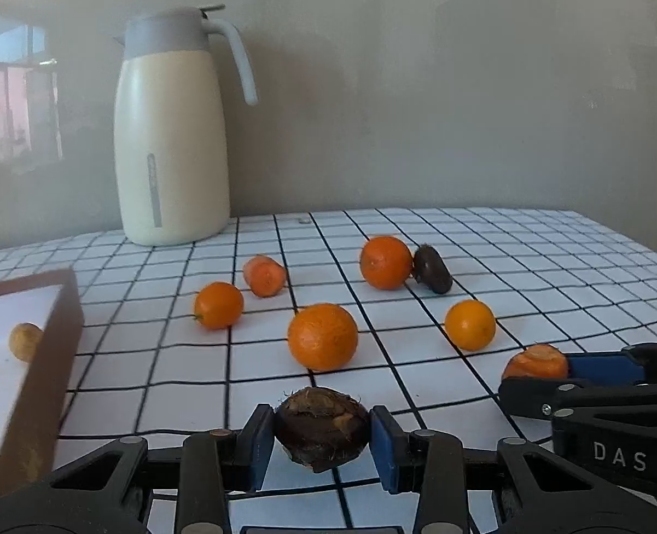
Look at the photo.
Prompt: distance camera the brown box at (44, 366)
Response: 172 mm

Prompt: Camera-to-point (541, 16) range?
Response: 530 mm

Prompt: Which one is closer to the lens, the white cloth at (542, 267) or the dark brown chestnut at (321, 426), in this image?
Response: the dark brown chestnut

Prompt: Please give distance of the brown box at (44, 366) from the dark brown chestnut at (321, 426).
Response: 152 mm

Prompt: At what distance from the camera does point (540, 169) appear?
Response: 628 mm

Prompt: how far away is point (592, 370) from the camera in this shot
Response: 173 mm

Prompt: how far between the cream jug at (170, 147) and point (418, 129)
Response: 352 mm

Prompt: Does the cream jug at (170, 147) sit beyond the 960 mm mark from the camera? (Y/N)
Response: N

